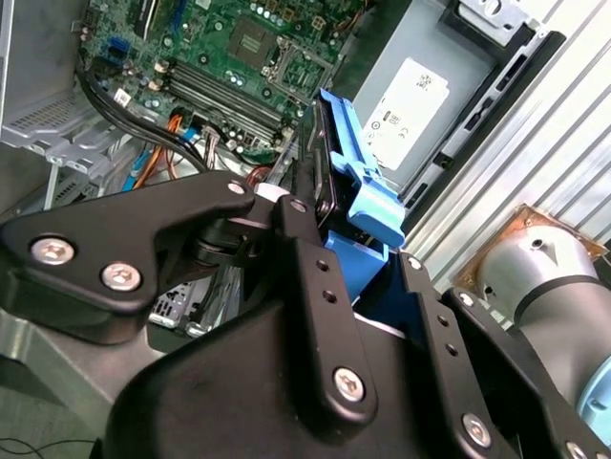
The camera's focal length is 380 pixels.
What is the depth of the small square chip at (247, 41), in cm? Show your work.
Real size ≈ 4.3 cm
Opposite edges: (232, 33), (270, 53)
Apparent size = √((270 − 232)² + (53 − 33)²) = 43 px
Distance = focal length × real size / apparent size = 380 × 4.3 / 43 = 38.0 cm
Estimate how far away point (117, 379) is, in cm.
6.2
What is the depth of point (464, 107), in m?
0.29
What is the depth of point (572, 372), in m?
0.42
